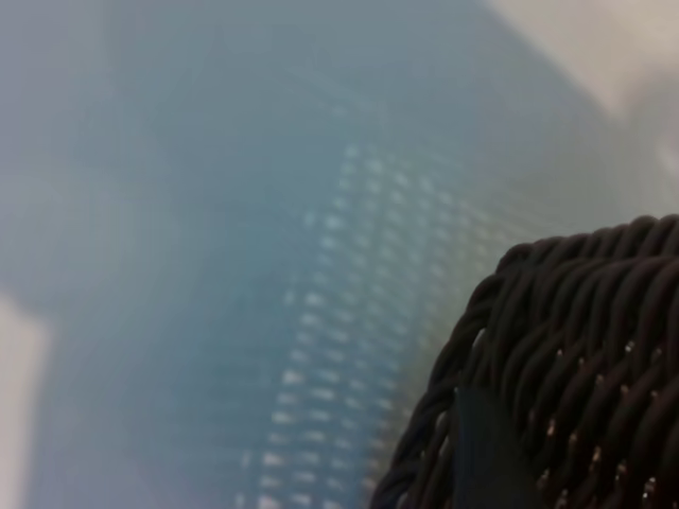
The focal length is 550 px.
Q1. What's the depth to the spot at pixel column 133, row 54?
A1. About 172 mm.

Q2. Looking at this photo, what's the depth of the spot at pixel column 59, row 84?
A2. About 161 mm.

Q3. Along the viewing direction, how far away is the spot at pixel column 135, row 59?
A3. About 172 mm.

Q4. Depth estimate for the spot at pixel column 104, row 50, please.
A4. About 168 mm.

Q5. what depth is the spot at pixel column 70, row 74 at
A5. About 163 mm.

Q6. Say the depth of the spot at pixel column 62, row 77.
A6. About 162 mm.

